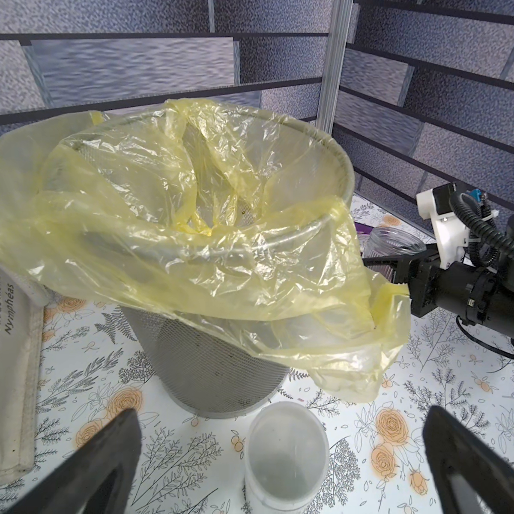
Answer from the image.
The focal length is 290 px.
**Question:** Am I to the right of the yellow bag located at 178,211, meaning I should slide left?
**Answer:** yes

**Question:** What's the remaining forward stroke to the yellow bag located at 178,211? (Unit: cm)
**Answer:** Around 21.5 cm to go.

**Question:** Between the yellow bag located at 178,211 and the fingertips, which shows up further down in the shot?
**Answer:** The fingertips are further down in the shot.

